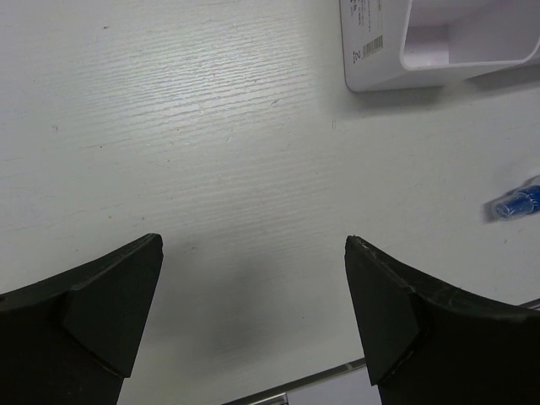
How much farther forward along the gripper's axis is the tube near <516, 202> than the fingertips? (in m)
approx. 0.097m
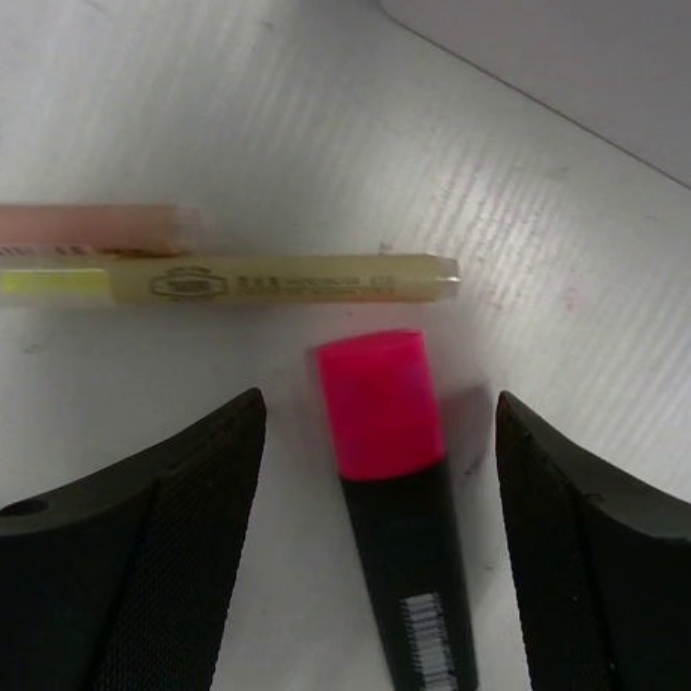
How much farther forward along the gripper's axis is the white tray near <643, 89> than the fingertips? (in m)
approx. 0.020m
